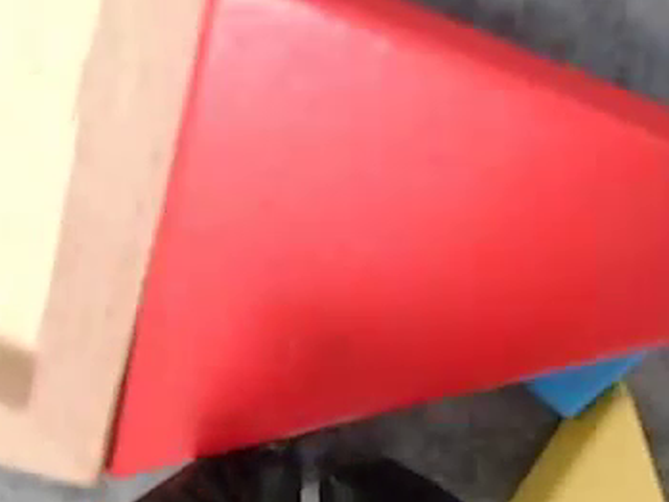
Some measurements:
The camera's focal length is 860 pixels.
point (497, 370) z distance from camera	9.5 centimetres
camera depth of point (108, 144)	8.9 centimetres
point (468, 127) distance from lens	8.2 centimetres
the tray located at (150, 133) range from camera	8.8 centimetres
